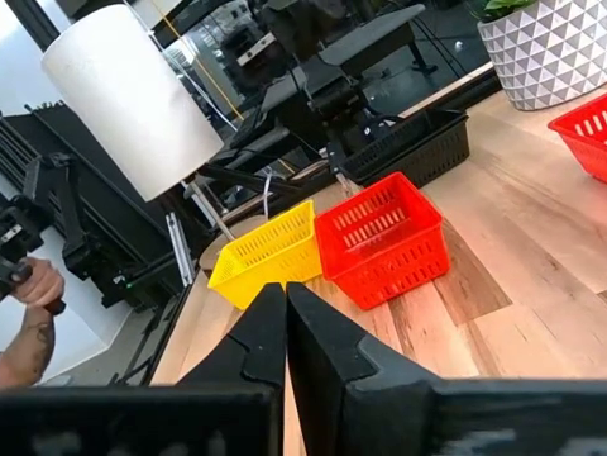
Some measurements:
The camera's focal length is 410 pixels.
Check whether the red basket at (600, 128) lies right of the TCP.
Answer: Yes
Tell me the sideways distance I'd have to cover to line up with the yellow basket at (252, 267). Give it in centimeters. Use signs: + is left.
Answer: 0.5
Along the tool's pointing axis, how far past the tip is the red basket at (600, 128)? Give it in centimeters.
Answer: 27.2
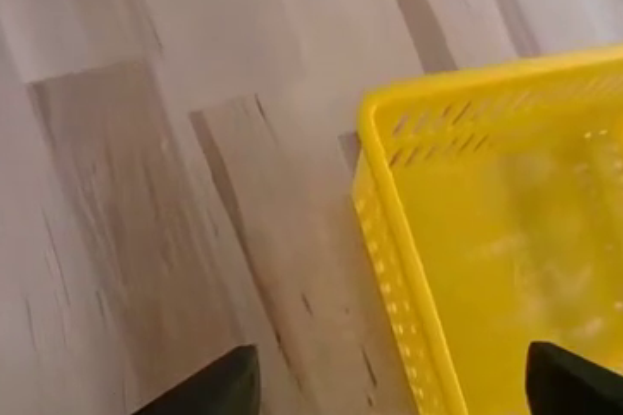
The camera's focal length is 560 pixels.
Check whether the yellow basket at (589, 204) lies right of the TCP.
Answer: Yes
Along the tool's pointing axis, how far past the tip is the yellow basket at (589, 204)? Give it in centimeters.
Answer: 12.9
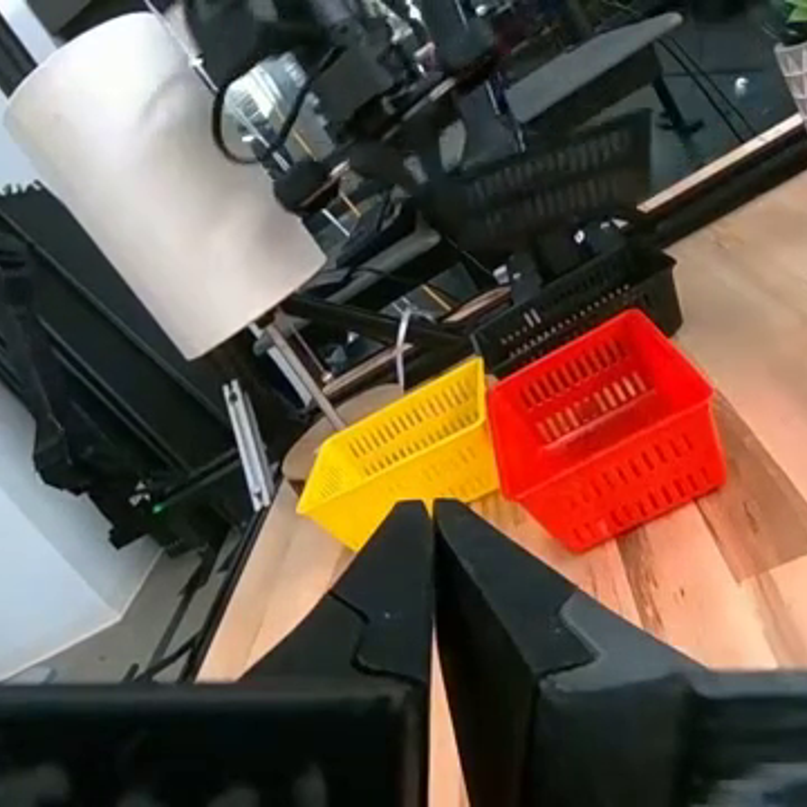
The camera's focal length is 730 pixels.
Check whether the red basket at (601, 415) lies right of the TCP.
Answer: Yes
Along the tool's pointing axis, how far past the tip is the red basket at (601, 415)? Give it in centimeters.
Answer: 36.3
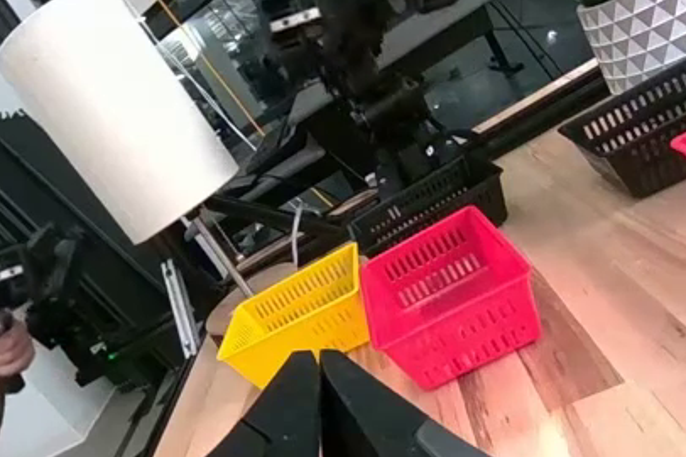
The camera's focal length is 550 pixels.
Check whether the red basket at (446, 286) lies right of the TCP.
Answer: Yes
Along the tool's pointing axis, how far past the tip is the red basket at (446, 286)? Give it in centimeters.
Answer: 36.4
